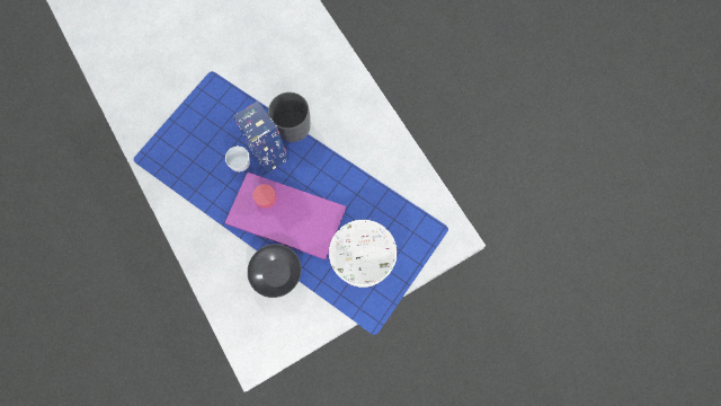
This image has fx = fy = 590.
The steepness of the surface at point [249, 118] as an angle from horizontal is 0 deg.
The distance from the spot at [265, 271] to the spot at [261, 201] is 5.4 inches.
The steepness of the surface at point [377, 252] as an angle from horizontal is 0 deg.
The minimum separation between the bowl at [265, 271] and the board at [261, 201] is 0.6 inches.
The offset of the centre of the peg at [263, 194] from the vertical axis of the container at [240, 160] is 4.0 inches.
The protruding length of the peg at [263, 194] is 0.8 inches.
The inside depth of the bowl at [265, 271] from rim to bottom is 1.0 inches.
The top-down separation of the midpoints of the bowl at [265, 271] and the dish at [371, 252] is 6.7 inches.
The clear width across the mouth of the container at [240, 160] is 1.8 inches.
